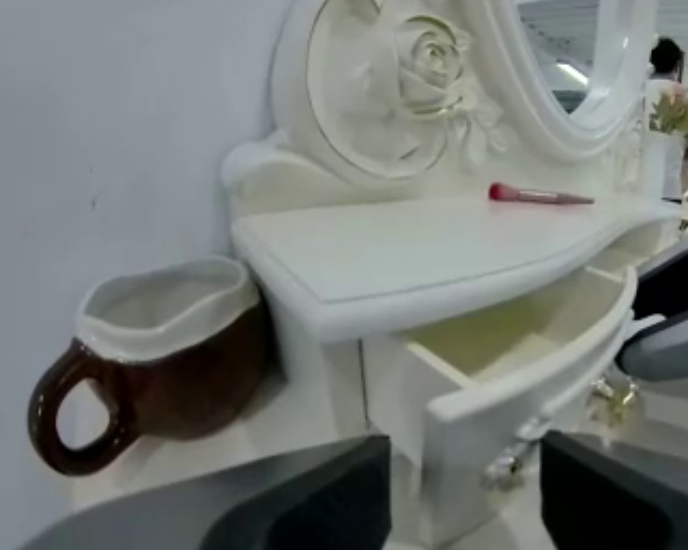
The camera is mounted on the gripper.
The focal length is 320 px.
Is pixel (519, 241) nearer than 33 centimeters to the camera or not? yep
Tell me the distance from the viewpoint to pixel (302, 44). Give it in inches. 6.7 inches
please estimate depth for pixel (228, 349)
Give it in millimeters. 155 millimeters
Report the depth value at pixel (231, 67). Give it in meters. 0.188 meters
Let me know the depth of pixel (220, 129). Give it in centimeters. 19.9 centimeters
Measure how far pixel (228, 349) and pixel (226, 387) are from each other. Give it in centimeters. 2.2 centimeters
